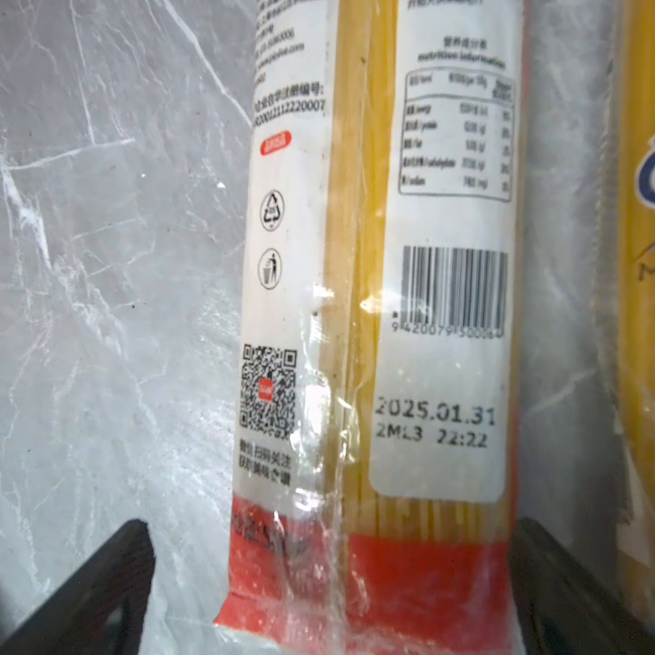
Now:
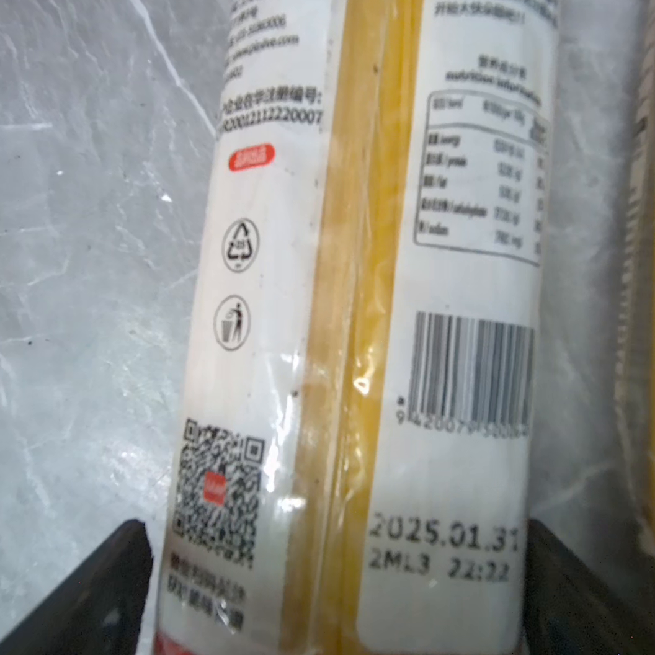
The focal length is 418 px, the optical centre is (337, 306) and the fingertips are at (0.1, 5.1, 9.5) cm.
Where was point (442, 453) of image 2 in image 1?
[428, 351]
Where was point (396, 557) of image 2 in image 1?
[396, 429]
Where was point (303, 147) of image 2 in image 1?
[312, 130]
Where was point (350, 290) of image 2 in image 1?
[352, 235]
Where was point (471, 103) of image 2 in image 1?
[438, 77]
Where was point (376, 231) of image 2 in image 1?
[371, 187]
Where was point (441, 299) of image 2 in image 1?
[422, 234]
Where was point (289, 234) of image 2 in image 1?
[305, 197]
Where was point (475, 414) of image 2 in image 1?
[452, 320]
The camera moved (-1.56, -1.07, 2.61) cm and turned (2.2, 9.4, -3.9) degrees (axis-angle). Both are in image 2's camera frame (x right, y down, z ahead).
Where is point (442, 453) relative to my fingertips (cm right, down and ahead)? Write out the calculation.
Same point in image 1: (428, 351)
Lens distortion: small
With the camera's turn undone = (428, 351) rotated by (-2.2, -9.4, 3.9) degrees = (355, 370)
Disparity in x = 355 - 442 = -87 px
Pixels from centre = 355 - 337 = 18 px
Depth = (focal length * move right - pixels from centre * move ahead) / disparity = (418 * (-1.56) - 18 * 2.61) / (-87) = (-652.08 - 46.98) / (-87) = -699.06 / (-87) = 8.0 cm
Right of the camera ≈ 2.0 cm
Down from the camera ≈ 2.6 cm
From the fingertips = (right, down, depth) - fingertips = (2.0, 2.6, 8.0) - (0.1, 5.1, 9.5) = (1.9, -2.5, -1.5) cm
Between the fingers? no
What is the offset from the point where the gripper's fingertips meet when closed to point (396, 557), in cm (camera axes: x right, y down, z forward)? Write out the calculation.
Same point in image 1: (396, 429)
Lens distortion: small
With the camera's turn undone = (396, 429) rotated by (-2.2, -9.4, 3.9) degrees = (318, 447)
Disparity in y = 447 - 557 = -110 px
Pixels from centre = 447 - 306 = 141 px
Depth = (focal length * move down - pixels from centre * move ahead) / disparity = (418 * (-1.07) - 141 * 2.61) / (-110) = (-447.26 - 368.01) / (-110) = -815.27 / (-110) = 7.4 cm
Right of the camera ≈ 1.0 cm
Down from the camera ≈ 4.2 cm
From the fingertips = (right, down, depth) - fingertips = (1.0, 4.2, 7.4) - (0.1, 5.1, 9.5) = (0.9, -0.9, -2.1) cm
Between the fingers? maybe
